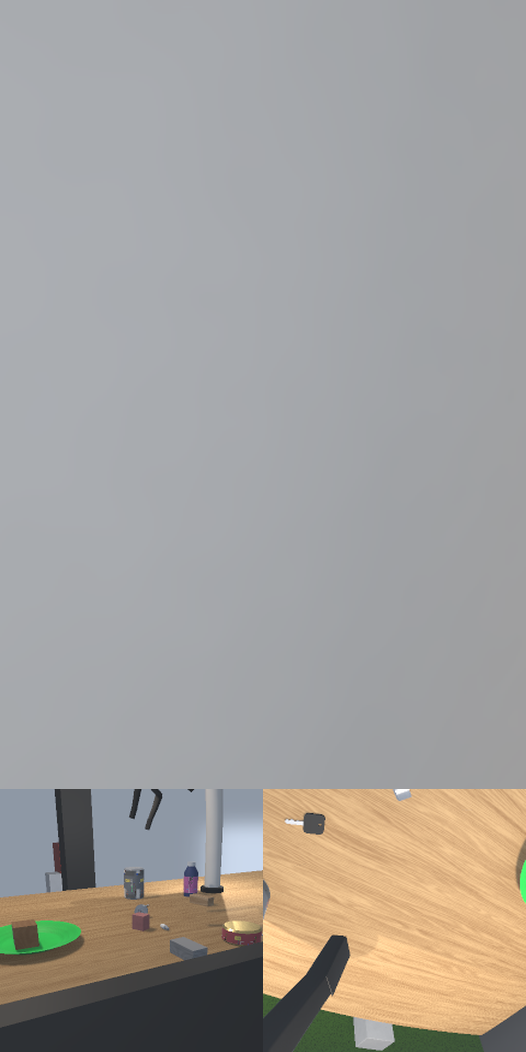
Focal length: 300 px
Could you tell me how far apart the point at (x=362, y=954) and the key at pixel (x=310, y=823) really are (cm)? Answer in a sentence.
Taking depth into account, the point at (x=362, y=954) and the key at pixel (x=310, y=823) are 26.5 cm apart.
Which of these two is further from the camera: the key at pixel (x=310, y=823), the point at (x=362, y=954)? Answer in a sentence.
Comparing the key at pixel (x=310, y=823) with the point at (x=362, y=954), the object at greater depth is the point at (x=362, y=954).
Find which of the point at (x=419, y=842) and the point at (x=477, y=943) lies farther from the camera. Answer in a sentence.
Between the point at (x=419, y=842) and the point at (x=477, y=943), the one lying at greater depth is the point at (x=477, y=943).
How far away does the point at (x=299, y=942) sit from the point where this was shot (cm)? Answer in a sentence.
The distance between the lens and the point at (x=299, y=942) is 50.2 cm.
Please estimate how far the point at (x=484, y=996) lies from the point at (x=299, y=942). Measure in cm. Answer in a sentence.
The straight-line distance between the point at (x=484, y=996) and the point at (x=299, y=942) is 46.8 cm.
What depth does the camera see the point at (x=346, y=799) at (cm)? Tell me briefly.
The point at (x=346, y=799) is at a depth of 33.7 cm.
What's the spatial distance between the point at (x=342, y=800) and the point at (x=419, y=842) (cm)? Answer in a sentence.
Between the point at (x=342, y=800) and the point at (x=419, y=842), the distance is 11.8 cm.
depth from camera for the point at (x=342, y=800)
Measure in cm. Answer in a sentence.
Relative to the camera, the point at (x=342, y=800) sits at a depth of 33.8 cm.
